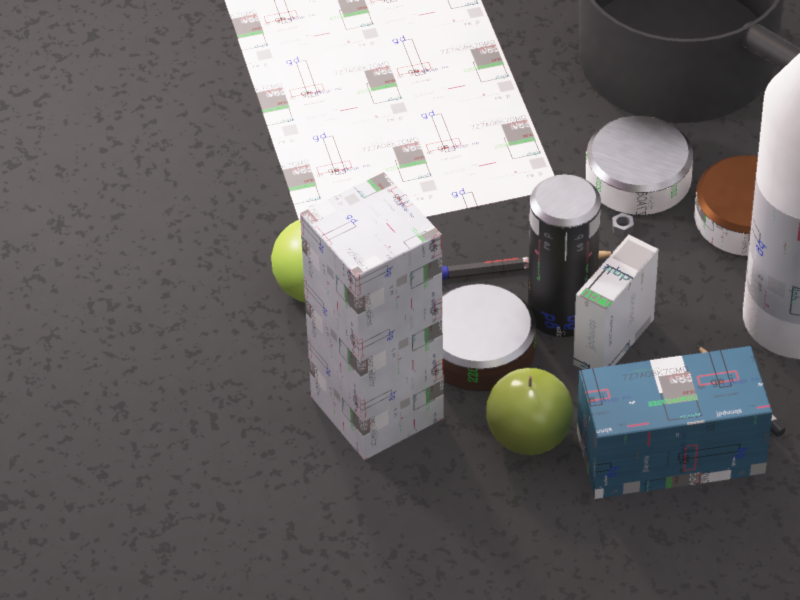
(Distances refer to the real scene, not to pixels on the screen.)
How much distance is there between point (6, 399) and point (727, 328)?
557mm

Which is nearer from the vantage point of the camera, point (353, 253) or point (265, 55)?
point (353, 253)

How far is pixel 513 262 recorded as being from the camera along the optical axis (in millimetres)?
2412

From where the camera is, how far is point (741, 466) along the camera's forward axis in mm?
2268

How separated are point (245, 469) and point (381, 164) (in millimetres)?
329

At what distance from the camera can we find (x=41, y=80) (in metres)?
2.569

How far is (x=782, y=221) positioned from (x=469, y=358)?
257 mm

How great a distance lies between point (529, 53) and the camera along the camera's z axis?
2580mm

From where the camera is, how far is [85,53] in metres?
2.590

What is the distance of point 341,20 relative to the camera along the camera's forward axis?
2610mm

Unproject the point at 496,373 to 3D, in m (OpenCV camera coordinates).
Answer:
(0.073, 0.056, 2.319)

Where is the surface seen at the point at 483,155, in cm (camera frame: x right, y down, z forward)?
(6.8, -11.8, 250.2)

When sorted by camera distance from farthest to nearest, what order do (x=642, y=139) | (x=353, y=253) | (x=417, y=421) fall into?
(x=642, y=139)
(x=417, y=421)
(x=353, y=253)

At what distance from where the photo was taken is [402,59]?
2.577m

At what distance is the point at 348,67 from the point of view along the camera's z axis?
2572 millimetres

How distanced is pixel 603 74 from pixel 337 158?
0.230m

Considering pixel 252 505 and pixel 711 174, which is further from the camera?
pixel 711 174

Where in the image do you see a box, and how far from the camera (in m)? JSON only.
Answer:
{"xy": [374, 314], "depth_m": 2.182}
